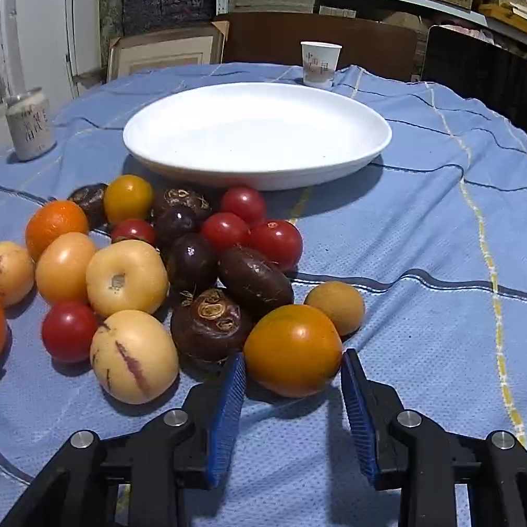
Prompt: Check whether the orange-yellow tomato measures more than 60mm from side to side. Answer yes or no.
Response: no

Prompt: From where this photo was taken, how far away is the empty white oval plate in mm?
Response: 310mm

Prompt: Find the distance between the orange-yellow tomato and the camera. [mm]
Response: 112mm

